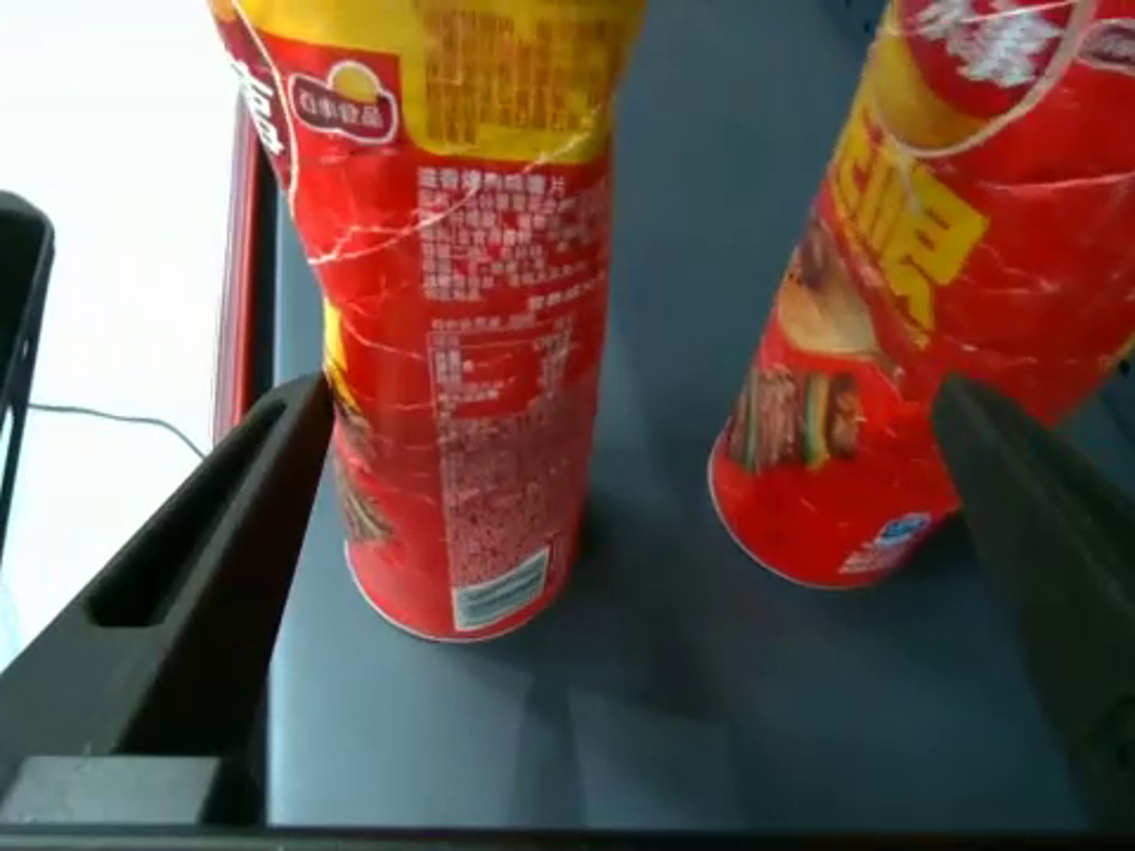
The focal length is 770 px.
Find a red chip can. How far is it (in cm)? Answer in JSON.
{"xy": [1079, 133], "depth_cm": 10.3}
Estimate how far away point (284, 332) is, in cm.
27.9
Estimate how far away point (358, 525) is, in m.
0.180
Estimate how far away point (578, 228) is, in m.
0.116
